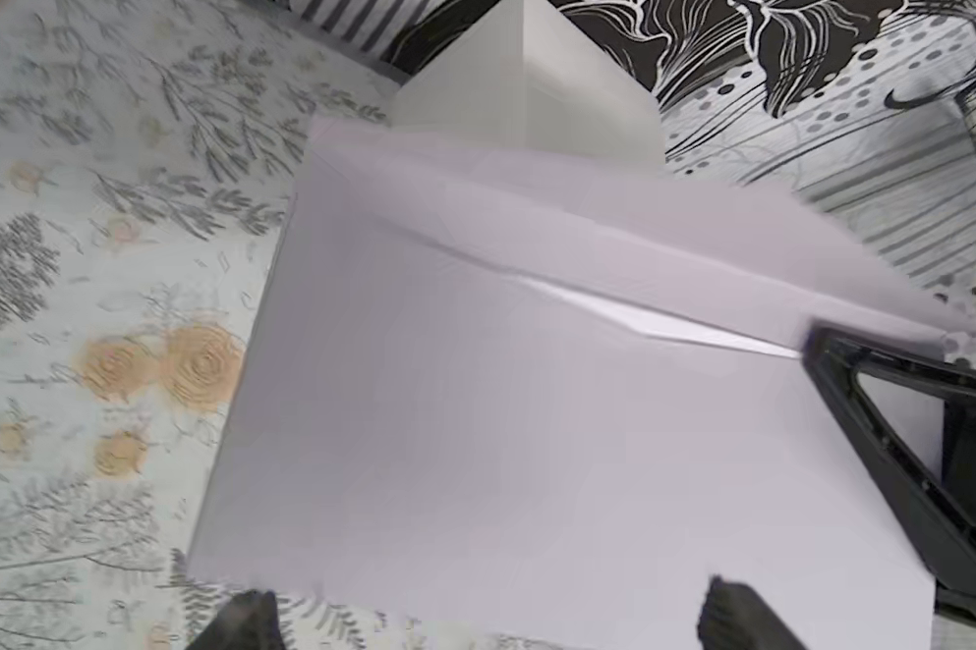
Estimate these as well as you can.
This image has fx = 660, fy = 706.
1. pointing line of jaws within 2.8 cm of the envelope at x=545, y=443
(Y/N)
N.
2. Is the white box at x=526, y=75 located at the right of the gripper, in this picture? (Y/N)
Y.
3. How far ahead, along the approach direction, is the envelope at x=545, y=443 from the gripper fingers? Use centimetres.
Around 8.0 cm forward.
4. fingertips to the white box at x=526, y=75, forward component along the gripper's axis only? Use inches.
Looks like 13.6 in.
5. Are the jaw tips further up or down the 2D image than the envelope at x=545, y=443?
The jaw tips are further down in the 2D image.
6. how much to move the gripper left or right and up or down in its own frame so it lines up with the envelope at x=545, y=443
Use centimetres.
Shift 1.8 cm right and 4.4 cm down.
